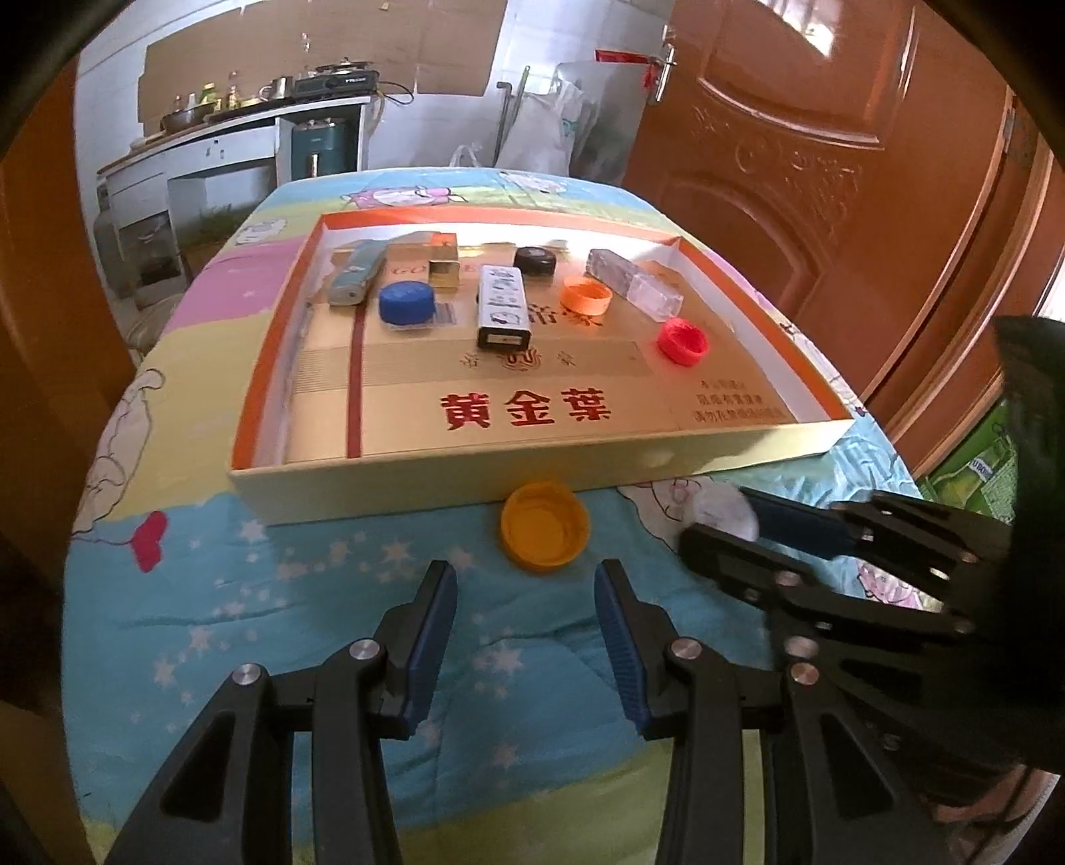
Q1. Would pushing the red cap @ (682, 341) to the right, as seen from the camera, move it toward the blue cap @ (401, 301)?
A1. No.

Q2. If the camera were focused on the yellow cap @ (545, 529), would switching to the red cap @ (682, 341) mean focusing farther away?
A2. Yes.

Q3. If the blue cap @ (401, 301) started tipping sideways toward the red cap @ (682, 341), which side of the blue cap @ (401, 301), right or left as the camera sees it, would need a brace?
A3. Right.

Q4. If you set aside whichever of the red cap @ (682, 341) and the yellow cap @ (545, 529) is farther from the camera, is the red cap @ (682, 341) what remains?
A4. No.

